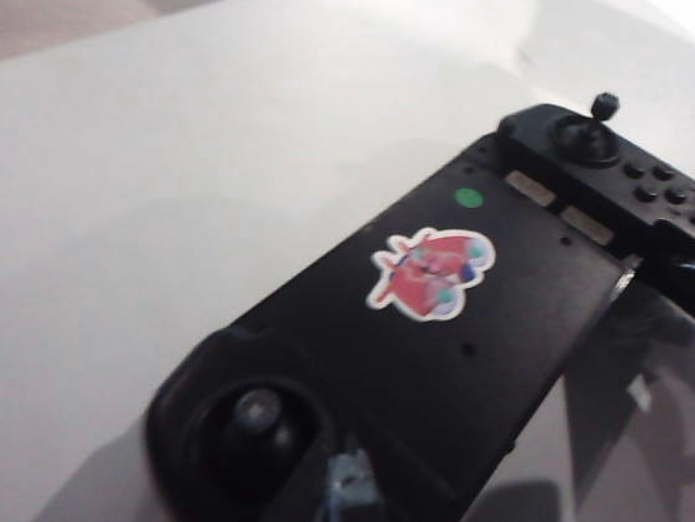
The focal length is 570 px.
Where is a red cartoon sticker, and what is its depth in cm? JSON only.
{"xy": [430, 274], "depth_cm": 18.7}
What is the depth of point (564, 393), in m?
0.21
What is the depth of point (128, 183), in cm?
20.6
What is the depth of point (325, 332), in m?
0.16
